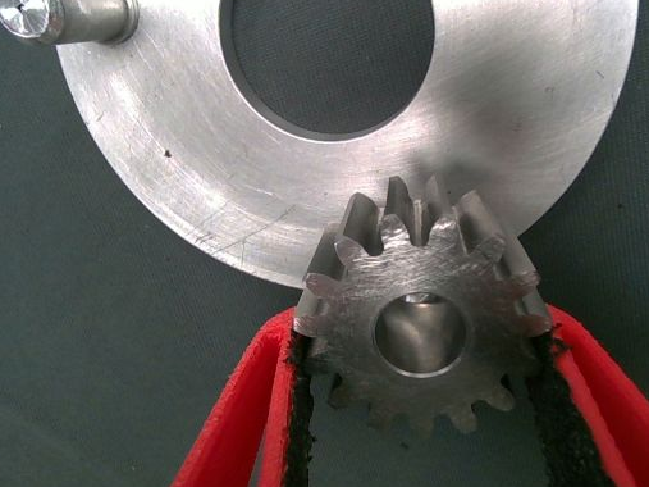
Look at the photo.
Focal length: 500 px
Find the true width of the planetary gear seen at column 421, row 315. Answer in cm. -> 3.8
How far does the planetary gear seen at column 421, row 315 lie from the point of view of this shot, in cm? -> 8.3
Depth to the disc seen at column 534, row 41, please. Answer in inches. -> 4.2
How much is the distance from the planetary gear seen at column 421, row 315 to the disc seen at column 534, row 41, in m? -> 0.066
